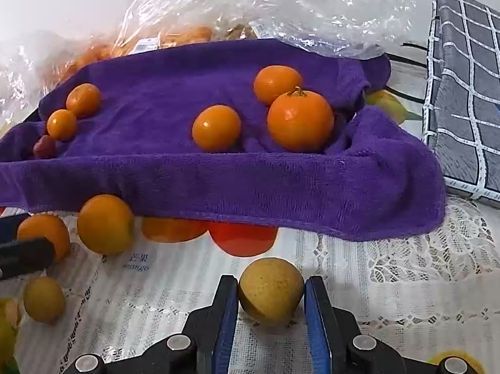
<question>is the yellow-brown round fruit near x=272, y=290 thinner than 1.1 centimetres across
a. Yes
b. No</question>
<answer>b.</answer>
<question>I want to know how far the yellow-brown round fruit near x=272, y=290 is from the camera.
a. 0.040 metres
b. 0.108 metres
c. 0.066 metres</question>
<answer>b.</answer>
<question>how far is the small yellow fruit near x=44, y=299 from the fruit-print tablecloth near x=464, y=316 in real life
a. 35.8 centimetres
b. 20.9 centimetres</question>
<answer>b.</answer>
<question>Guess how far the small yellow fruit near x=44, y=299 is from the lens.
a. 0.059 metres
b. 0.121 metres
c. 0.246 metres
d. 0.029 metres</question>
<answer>b.</answer>
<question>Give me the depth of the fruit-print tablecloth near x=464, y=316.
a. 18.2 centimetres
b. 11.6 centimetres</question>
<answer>b.</answer>
